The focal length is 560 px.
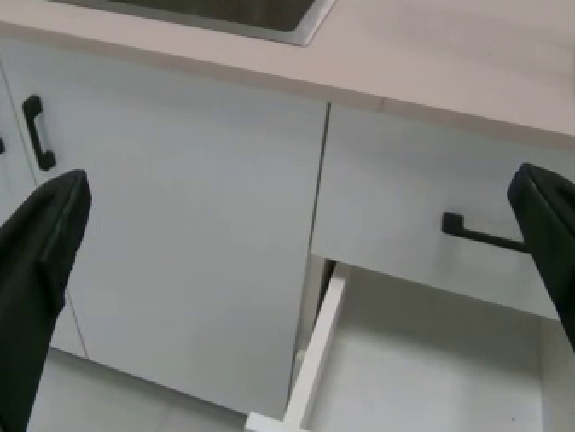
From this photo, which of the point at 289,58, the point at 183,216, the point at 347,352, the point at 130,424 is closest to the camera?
the point at 289,58

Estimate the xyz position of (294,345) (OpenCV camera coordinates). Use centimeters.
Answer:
(0.9, 18.5, 79.7)

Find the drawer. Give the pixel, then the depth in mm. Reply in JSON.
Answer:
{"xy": [437, 376], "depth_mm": 775}

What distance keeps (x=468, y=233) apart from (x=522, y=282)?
0.341 ft

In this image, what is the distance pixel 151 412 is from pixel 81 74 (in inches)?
26.34

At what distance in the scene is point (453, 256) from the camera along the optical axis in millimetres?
626

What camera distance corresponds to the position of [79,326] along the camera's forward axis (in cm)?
92.7

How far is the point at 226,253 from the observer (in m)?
0.719

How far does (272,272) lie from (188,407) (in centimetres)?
45.9

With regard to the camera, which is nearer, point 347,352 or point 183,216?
point 183,216

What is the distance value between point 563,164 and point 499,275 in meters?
0.155

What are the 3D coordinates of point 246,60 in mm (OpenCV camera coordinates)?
(-40, -151, 545)

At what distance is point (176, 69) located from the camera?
1.805 feet

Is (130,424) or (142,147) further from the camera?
(130,424)

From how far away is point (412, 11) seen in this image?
0.684 m

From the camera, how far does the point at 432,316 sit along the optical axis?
0.844 metres

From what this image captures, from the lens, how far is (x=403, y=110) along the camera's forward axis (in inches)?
20.23

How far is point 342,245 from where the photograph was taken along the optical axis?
0.658m
